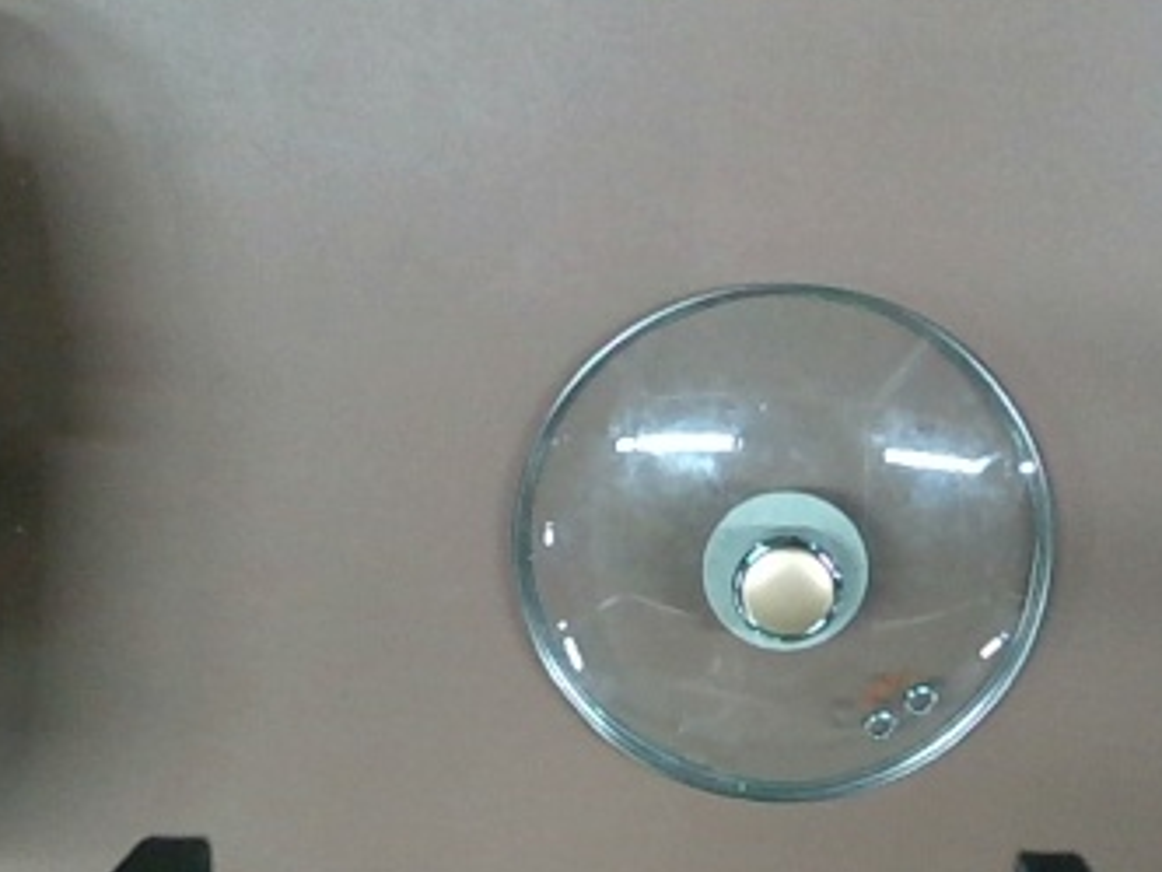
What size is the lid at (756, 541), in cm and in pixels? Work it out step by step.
Real size: about 24.3 cm
Edge pixels: (516, 541), (1055, 541)
Apparent size = 1055 - 516 = 539 px
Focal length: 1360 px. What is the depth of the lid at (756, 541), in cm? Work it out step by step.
Distance = focal length * real size / apparent size = 1360 * 24.3 / 539 = 61.3 cm
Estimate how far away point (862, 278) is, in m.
0.594
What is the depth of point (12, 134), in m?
0.593
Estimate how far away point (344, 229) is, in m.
0.597
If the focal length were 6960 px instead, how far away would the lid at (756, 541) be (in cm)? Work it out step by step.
Distance = focal length * real size / apparent size = 6960 * 24.3 / 539 = 313.8 cm
